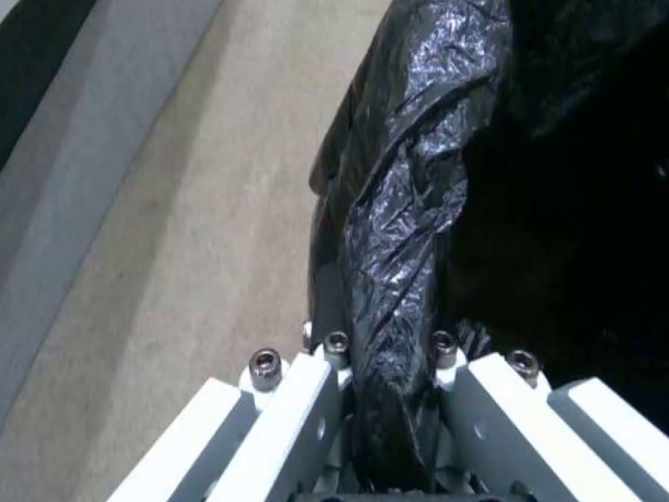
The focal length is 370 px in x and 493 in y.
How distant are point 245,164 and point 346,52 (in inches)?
9.54

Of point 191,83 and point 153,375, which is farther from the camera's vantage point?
point 191,83

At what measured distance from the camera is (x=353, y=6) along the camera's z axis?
2.290 ft

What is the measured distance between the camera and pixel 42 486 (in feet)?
1.319

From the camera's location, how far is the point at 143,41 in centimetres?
53.5

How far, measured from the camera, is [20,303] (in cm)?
42.3

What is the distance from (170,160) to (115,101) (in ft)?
0.320

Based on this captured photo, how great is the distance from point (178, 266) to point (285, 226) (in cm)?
15.3

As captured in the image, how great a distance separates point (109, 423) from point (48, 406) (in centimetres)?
8.2

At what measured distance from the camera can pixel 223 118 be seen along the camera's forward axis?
60.6 centimetres

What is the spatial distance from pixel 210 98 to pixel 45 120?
0.260 m

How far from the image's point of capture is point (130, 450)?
41.0 cm

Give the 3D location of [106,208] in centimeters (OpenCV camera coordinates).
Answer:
(-33.5, -4.7, 53.7)

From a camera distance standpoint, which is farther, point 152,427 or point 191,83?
point 191,83

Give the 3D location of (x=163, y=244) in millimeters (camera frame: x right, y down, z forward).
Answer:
(-243, -7, 520)

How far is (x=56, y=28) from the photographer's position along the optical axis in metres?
0.341

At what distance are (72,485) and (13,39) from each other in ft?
1.115

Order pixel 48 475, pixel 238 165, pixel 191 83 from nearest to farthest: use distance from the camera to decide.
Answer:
pixel 48 475, pixel 238 165, pixel 191 83

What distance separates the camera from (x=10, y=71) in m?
0.302

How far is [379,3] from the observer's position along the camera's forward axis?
69.7 centimetres

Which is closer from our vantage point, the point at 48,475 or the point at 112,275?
the point at 48,475

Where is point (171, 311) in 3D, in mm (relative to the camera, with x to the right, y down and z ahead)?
(-213, 59, 478)

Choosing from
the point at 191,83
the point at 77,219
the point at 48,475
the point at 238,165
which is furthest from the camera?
the point at 191,83
